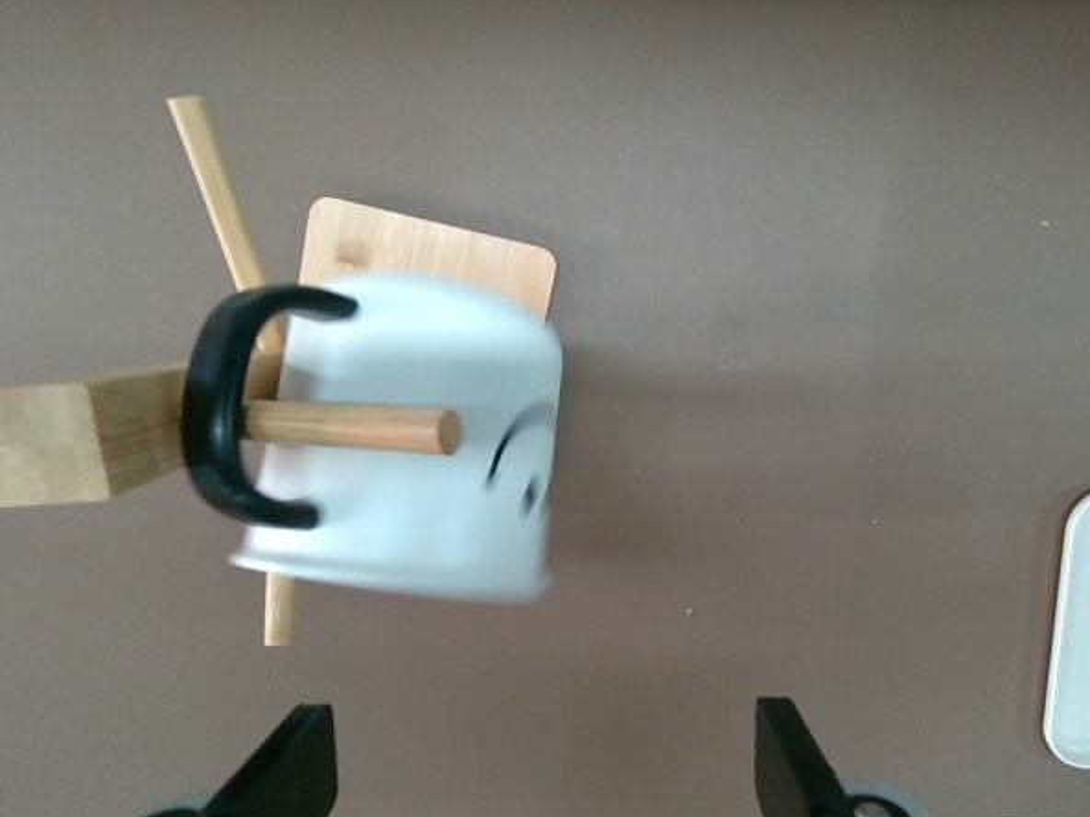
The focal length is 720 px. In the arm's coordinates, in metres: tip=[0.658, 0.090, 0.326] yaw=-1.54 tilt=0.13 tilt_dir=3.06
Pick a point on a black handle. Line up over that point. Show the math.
Black handle: at (214, 425)
Where the gripper would land: (586, 437)
Gap right in the image ≈ -0.073 m
Gap up in the image ≈ 0.068 m
Image right, in the arm's axes = (cos(yaw), sin(yaw)) = (cos(-1.54), sin(-1.54)) = (0.031, -1.000)
Image up, in the arm's axes = (-sin(yaw), cos(yaw)) = (1.000, 0.031)
Move = gap right × image right + gap up × image up = -0.073 × (0.031, -1.000) + 0.068 × (1.000, 0.031) = (0.066, 0.075) m
New position = tip + move = (0.658, 0.090) + (0.066, 0.075) = (0.724, 0.165) m
Distance to move = √(0.066² + 0.075²) = 0.100 m
Lined up before the move (within 0.02 m)? 0.100 ≥ 0.02, so no
